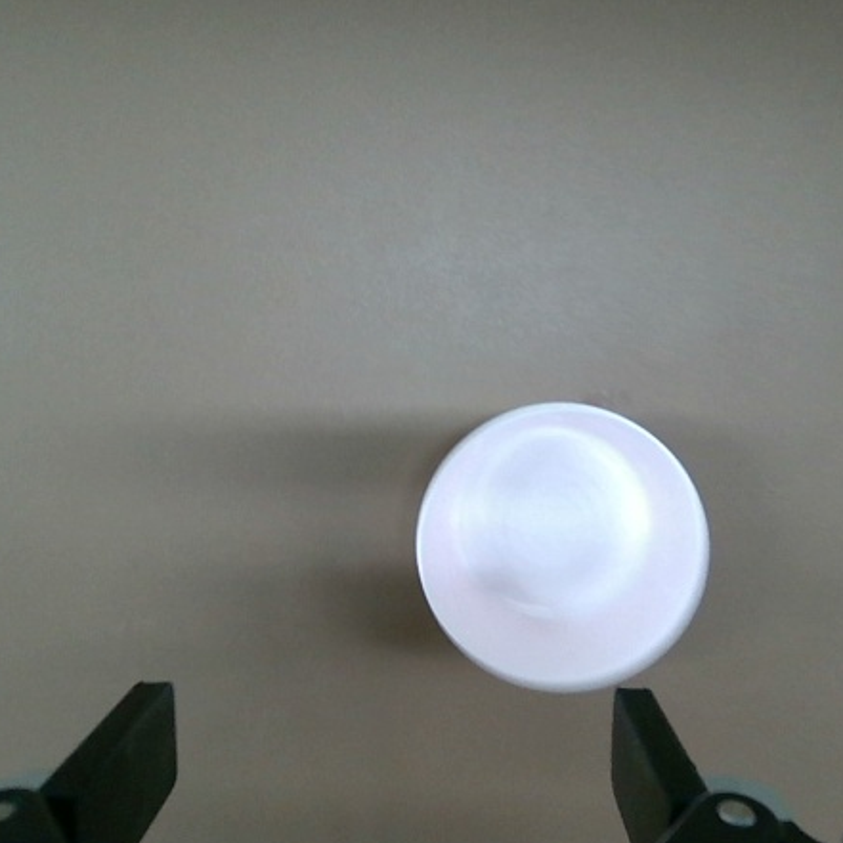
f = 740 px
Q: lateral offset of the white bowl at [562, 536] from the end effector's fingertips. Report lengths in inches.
2.6 in right
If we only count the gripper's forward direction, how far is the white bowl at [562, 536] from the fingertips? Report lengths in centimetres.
18.1 cm
